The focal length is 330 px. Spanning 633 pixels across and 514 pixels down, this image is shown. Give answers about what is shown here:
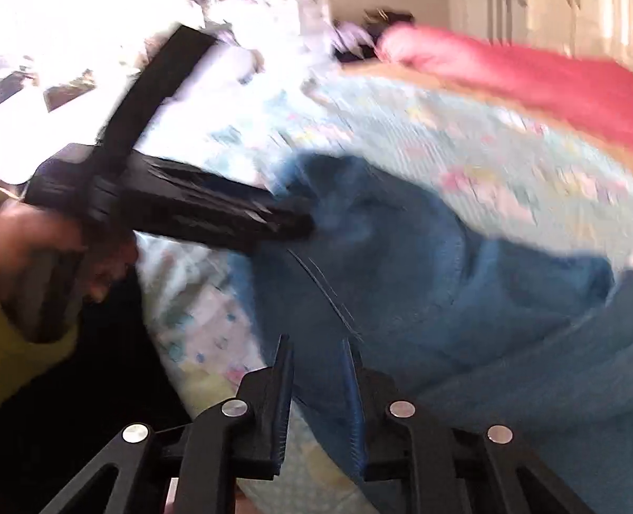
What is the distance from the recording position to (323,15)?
54.03 inches

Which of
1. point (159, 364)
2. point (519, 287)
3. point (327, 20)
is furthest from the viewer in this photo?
point (327, 20)

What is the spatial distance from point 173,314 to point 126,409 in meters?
0.08

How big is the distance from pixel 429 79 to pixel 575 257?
0.66m

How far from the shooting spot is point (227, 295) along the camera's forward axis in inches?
8.86

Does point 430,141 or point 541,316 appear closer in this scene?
point 541,316

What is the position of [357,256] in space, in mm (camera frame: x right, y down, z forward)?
(25, 0, 199)

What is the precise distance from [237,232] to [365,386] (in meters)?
0.10

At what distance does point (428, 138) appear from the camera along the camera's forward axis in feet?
1.29

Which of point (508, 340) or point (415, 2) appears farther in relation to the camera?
point (415, 2)

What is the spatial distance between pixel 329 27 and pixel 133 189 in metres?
1.80

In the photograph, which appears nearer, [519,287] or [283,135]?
[519,287]

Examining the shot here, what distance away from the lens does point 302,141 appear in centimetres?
41.6

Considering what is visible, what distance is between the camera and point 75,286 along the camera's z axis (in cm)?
15.2

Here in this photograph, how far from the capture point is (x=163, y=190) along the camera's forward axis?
5.39 inches

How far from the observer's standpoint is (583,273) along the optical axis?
17.8 cm

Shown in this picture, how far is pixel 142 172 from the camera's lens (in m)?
0.14

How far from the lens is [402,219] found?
0.22 metres

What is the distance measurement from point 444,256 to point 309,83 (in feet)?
2.04

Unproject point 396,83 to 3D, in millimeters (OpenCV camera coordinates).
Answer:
(178, -390, 636)

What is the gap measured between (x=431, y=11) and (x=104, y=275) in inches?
135.17

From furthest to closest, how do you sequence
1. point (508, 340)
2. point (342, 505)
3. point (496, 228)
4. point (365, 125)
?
point (365, 125), point (496, 228), point (508, 340), point (342, 505)

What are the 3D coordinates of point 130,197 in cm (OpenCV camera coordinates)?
(-8.4, -2.7, 12.7)
